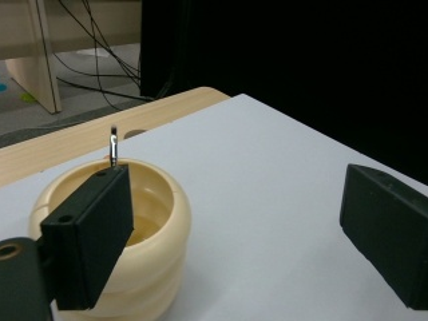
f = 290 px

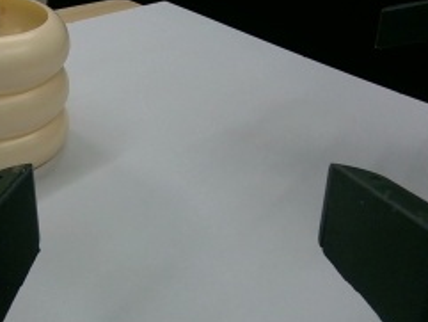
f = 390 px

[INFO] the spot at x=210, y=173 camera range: 30.9 centimeters
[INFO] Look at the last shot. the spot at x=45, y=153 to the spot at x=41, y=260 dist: 8.2 centimeters
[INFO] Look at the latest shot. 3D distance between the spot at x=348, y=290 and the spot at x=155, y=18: 45.0 centimeters
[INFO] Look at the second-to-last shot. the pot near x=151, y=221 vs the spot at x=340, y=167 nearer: the pot near x=151, y=221
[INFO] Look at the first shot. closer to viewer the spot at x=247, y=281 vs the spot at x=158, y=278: the spot at x=158, y=278
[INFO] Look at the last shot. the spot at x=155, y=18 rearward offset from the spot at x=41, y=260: 34.9 centimeters
